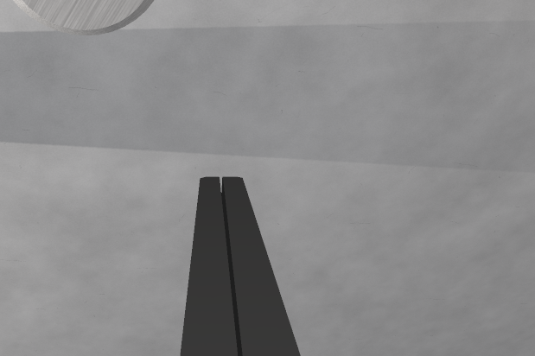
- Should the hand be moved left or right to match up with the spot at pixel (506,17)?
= right
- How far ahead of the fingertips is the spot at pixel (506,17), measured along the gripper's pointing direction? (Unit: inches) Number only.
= 8.9
